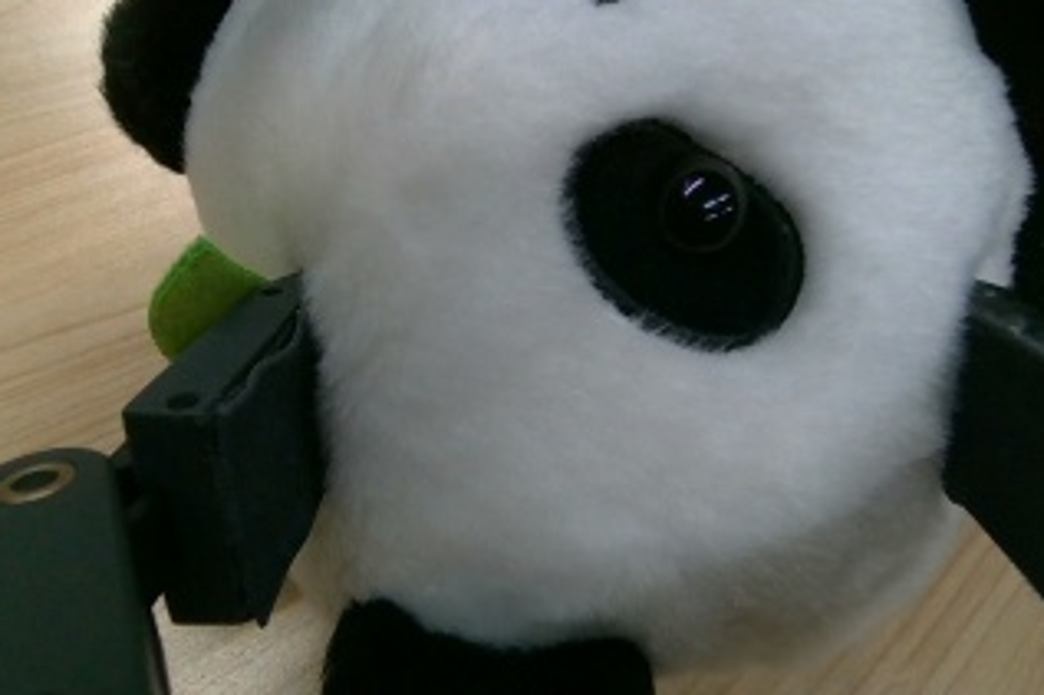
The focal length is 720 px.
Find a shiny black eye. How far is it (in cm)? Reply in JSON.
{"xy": [686, 242], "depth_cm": 6.8}
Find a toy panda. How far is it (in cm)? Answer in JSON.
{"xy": [614, 143], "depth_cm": 6.9}
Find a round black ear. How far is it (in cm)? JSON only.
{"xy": [163, 18], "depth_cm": 11.1}
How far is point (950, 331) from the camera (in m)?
0.073
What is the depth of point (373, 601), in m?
0.075
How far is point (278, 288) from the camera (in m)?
0.084
